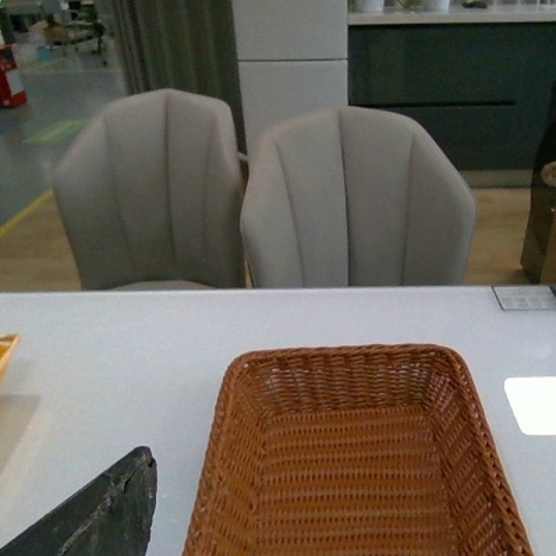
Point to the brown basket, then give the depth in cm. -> (354, 517), 47.9 cm
